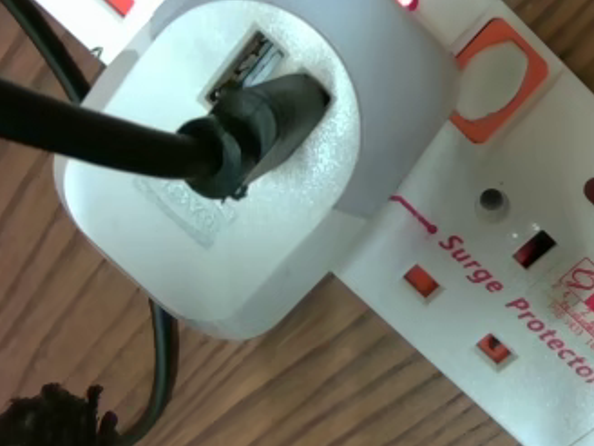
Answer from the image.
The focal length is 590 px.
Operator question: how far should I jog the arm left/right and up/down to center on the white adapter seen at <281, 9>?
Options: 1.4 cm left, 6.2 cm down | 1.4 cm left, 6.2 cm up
1.4 cm left, 6.2 cm up
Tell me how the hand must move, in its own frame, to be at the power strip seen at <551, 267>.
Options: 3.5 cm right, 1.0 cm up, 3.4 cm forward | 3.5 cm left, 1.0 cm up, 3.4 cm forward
3.5 cm right, 1.0 cm up, 3.4 cm forward
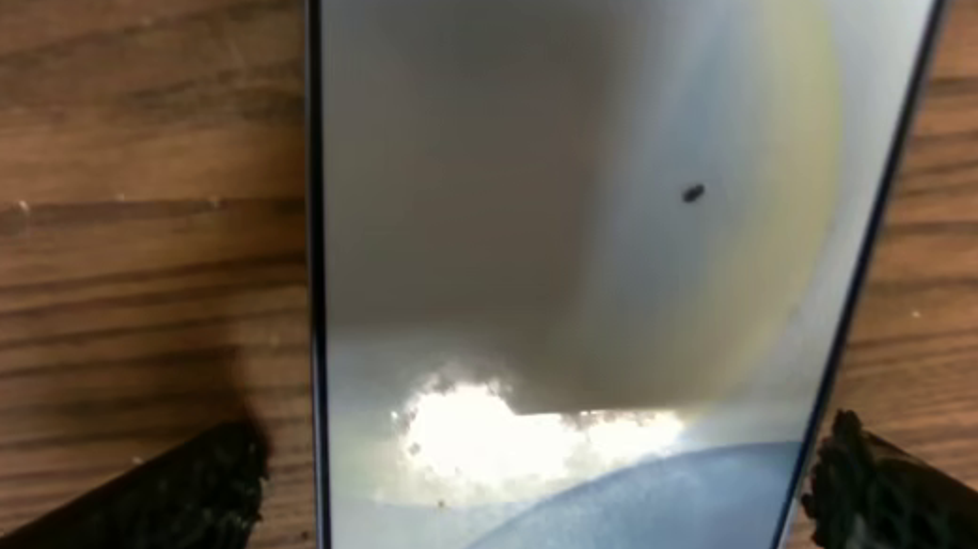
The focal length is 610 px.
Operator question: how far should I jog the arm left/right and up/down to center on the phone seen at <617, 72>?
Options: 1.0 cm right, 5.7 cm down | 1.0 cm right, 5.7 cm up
1.0 cm right, 5.7 cm up
